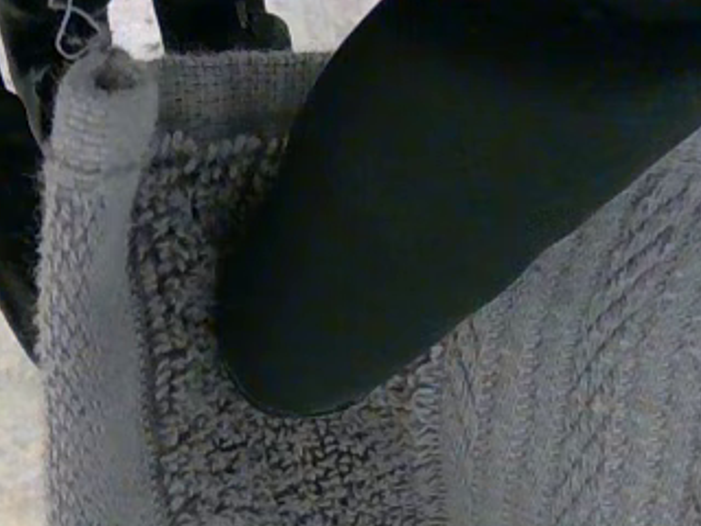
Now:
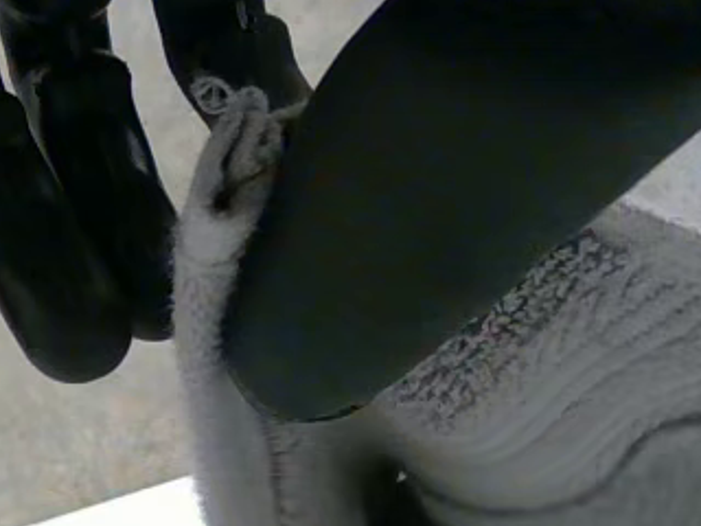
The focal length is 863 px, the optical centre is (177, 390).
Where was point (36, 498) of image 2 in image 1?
out of view
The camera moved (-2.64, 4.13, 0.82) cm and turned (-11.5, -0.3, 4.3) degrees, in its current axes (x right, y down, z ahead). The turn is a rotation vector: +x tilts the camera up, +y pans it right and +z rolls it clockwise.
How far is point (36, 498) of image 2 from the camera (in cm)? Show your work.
Same point in image 1: out of view, so can't triangulate
Depth by eye ≈ 65.0 cm
